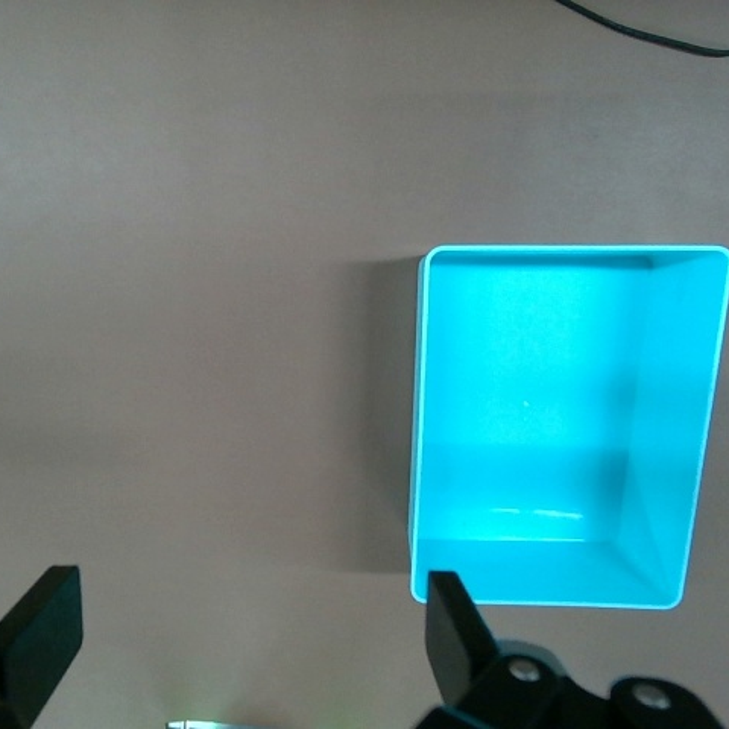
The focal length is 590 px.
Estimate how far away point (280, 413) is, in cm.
56.8
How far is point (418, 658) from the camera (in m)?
0.617
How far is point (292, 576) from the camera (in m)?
0.604
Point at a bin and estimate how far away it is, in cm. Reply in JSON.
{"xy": [568, 427], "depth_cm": 55.8}
